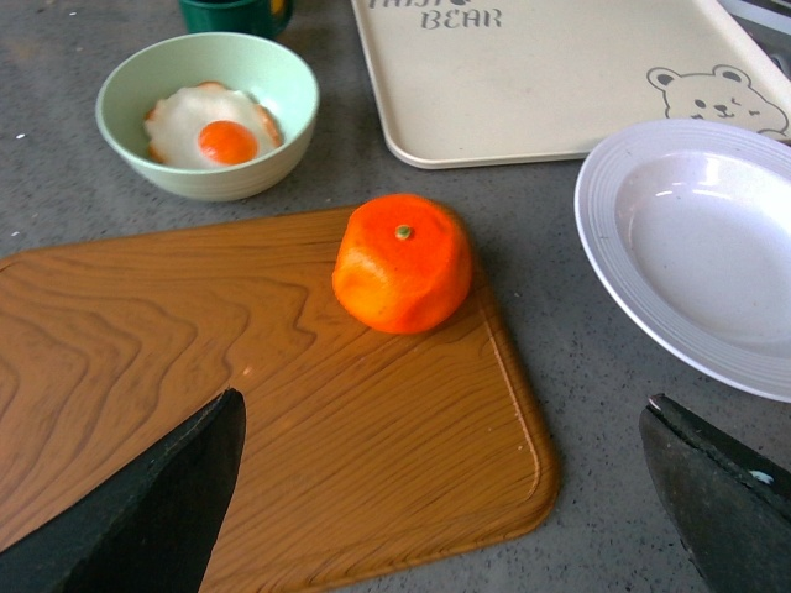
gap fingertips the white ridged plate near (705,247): 308 millimetres
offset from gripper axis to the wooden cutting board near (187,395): Left 113 millimetres / down 94 millimetres
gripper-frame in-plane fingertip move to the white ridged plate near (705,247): Right 200 millimetres / down 62 millimetres
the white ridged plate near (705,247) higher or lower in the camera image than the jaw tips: Higher
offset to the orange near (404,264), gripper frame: Left 4 millimetres / down 31 millimetres / forward 133 millimetres
